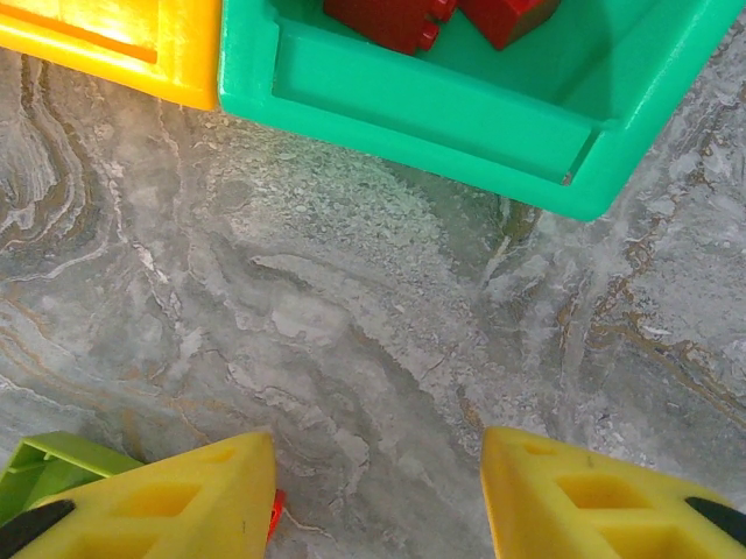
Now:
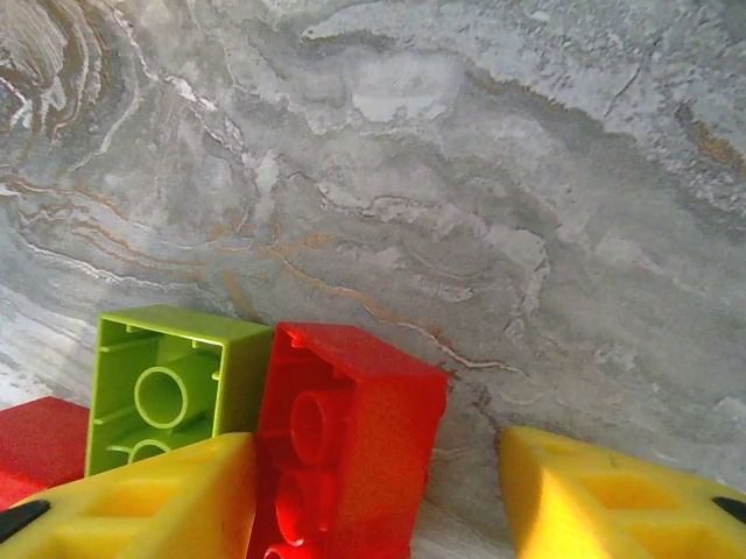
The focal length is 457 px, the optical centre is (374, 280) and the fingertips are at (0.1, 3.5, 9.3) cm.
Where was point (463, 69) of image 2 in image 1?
[348, 321]
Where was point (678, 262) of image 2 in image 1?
[442, 481]
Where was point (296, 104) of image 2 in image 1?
[231, 302]
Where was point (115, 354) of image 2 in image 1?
[16, 476]
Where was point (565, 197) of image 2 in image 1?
[388, 422]
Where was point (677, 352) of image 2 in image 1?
[430, 540]
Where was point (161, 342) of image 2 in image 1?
[50, 467]
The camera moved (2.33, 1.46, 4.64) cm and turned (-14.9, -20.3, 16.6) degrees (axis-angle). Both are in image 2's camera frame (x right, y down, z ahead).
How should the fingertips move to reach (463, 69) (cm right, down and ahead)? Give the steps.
Same point in image 1: (348, 321)
Lens distortion: small
Without the rotation = (348, 321) rotated by (14.9, 20.3, -16.6) degrees = (509, 182)
Parallax in y = 182 − 69 = 113 px
Pixels from centre = 182 − 280 = -98 px
Depth = (focal length × move down − pixels from centre × move ahead) ÷ parallax = (457 × 1.46 − (-98) × 4.64) ÷ 113 = (667.22 − (-454.72)) ÷ 113 = 1121.94 ÷ 113 = 9.9 cm
Right of the camera = (x − centre x) × depth ÷ focal length = (463 − 374) × 9.9 ÷ 457 = 1.9 cm
Down from the camera = (y − centre y) × depth ÷ focal length = (69 − 280) × 9.9 ÷ 457 = -4.6 cm
From the fingertips = (right, down, depth) − fingertips = (1.9, -4.6, 9.9) − (0.1, 3.5, 9.3) = (1.8, -8.1, 0.6) cm
Is that point where the fingertips would close? no
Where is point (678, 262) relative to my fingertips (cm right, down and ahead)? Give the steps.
Same point in image 1: (442, 481)
Lens distortion: small
Without the rotation = (442, 481) rotated by (14.9, 20.3, -16.6) degrees = (655, 316)
Parallax in y = 316 − 262 = 54 px
Pixels from centre = 316 − 280 = 36 px
Depth = (focal length × move down − pixels from centre × move ahead) ÷ parallax = (457 × 1.46 − 36 × 4.64) ÷ 54 = (667.22 − 167.04) ÷ 54 = 500.18 ÷ 54 = 9.3 cm
Right of the camera = (x − centre x) × depth ÷ focal length = (678 − 374) × 9.3 ÷ 457 = 6.2 cm
Down from the camera = (y − centre y) × depth ÷ focal length = (262 − 280) × 9.3 ÷ 457 = -0.4 cm
From the fingertips = (right, down, depth) − fingertips = (6.2, -0.4, 9.3) − (0.1, 3.5, 9.3) = (6.1, -3.9, 0.0) cm
Is that point where the fingertips would close? no
